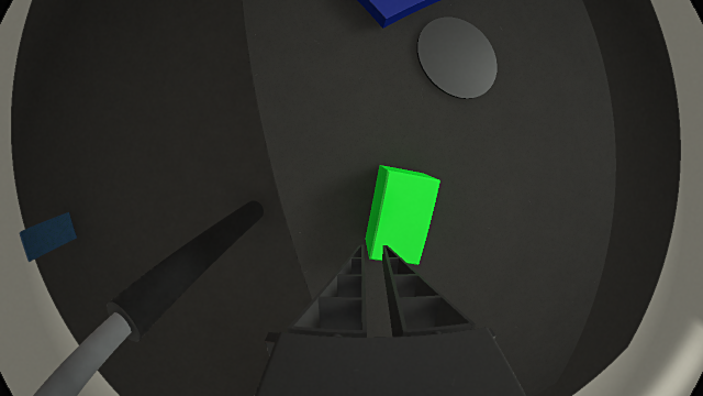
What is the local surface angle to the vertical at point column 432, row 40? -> around 90 deg
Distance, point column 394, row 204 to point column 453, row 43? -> around 17.6 cm
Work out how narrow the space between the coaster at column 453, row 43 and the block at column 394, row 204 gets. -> around 8.4 cm
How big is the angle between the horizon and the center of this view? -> around 77 deg
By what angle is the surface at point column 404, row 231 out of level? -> around 0 deg
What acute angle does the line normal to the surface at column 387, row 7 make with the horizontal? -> around 90 deg
